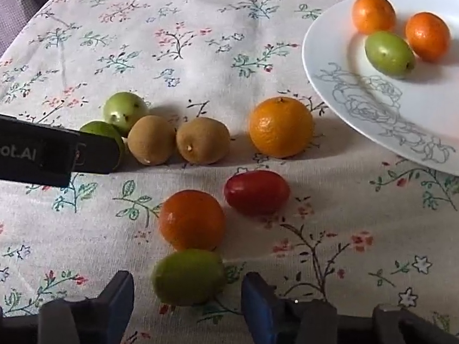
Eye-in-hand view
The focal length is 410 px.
Q: If I put my fingers on the right side of the oval green fruit at (x=189, y=276), from the camera's view, are they between the oval green fruit at (x=189, y=276) and the large orange at (x=281, y=127)?
A: Yes
Q: To drag the large orange at (x=281, y=127) away from the smaller orange at (x=191, y=219), should I pull it rightward in the picture?
A: Yes
